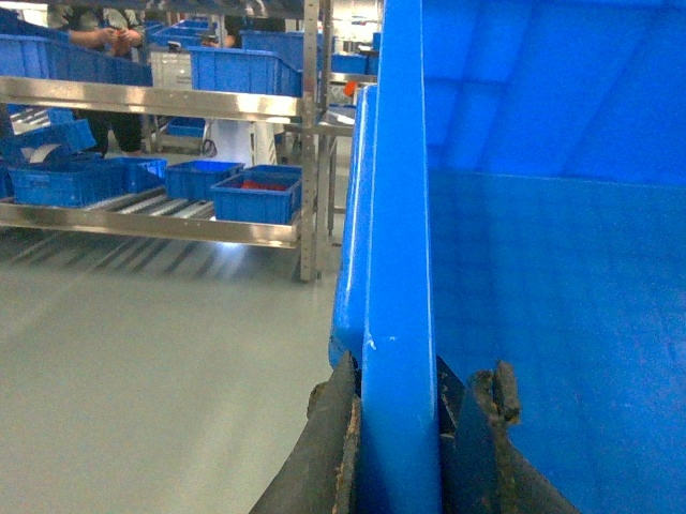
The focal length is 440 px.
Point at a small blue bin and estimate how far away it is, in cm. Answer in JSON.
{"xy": [68, 184], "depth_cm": 199.2}
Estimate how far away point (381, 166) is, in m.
0.118
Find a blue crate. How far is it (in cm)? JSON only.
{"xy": [241, 209], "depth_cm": 191.5}
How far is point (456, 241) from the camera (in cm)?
30.3
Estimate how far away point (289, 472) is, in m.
0.066
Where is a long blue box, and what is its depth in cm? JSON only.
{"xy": [255, 72], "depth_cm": 163.3}
